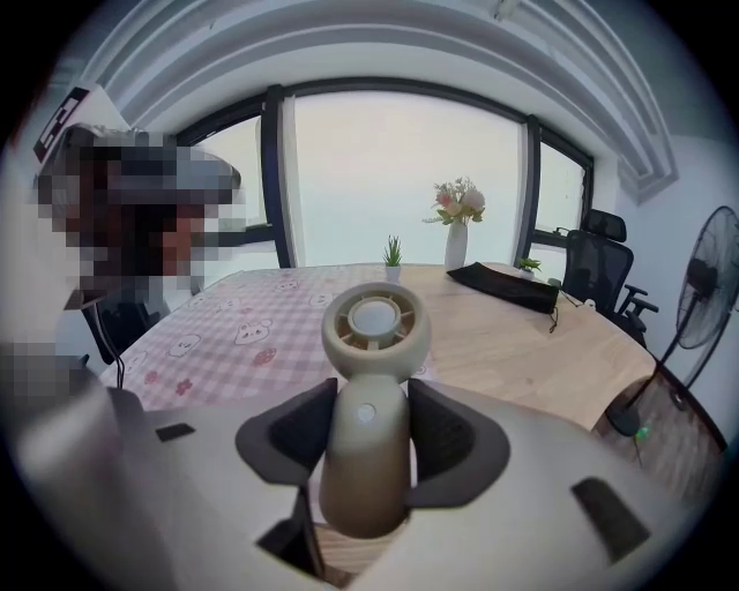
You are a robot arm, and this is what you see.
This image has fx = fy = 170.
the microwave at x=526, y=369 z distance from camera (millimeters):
Microwave not found
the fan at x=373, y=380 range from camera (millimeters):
90
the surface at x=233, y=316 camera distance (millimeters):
369
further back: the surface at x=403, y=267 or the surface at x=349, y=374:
surface at x=403, y=267
